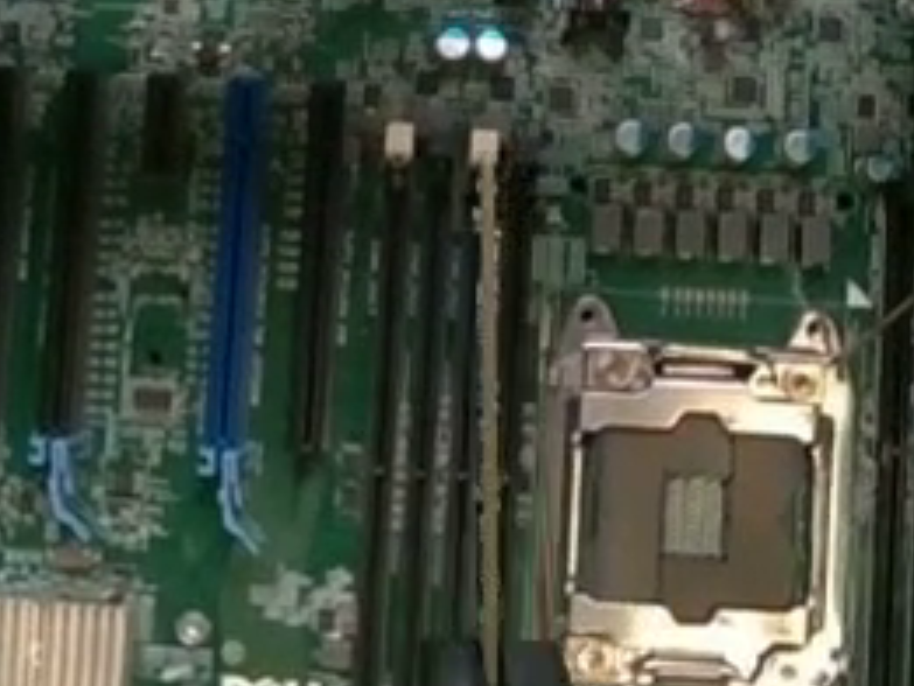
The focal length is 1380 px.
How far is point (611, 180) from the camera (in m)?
0.346
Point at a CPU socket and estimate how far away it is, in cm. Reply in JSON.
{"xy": [709, 561], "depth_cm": 33.6}
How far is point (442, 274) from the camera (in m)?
0.343
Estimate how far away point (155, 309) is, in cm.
34.6
